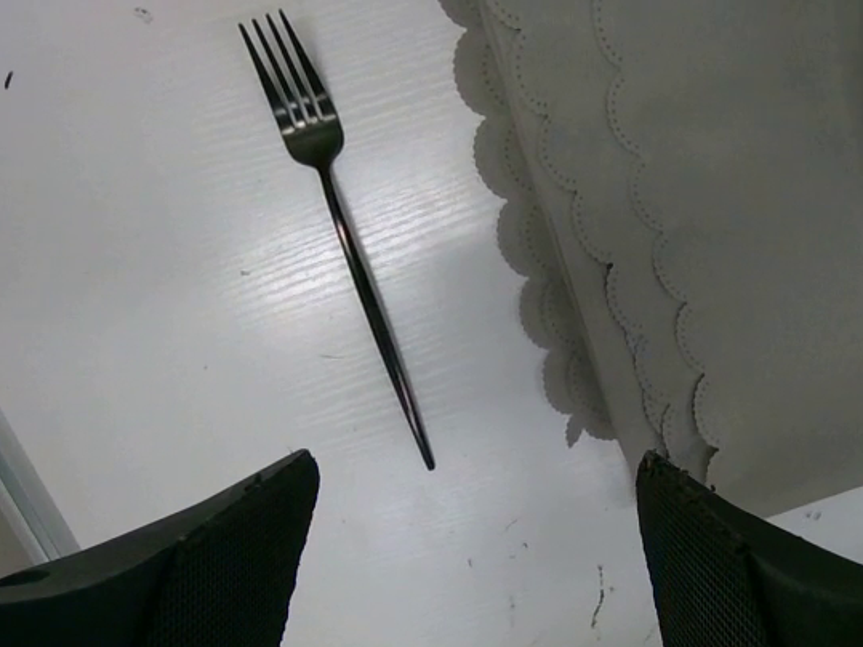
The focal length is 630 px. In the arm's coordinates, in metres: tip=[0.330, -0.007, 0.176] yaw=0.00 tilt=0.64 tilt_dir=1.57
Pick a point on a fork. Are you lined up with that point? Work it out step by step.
Fork: at (351, 265)
Where the gripper would land if lowered straight down: (488, 342)
Offset right in the picture ≈ -0.064 m
Offset up in the picture ≈ 0.037 m
Picture right, in the arm's axes = (cos(yaw), sin(yaw)) = (cos(0.00), sin(0.00)) = (1.000, 0.000)
Picture up, in the arm's axes = (-sin(yaw), cos(yaw)) = (0.000, 1.000)
Move = offset right × picture right + offset up × picture up = -0.064 × (1.000, 0.000) + 0.037 × (0.000, 1.000) = (-0.064, 0.037) m
New position = tip + move = (0.330, -0.007) + (-0.064, 0.037) = (0.266, 0.030) m
Distance to move = √((-0.064)² + 0.037²) = 0.074 m
Lined up (within 0.02 m)? 0.074 ≥ 0.02, so no
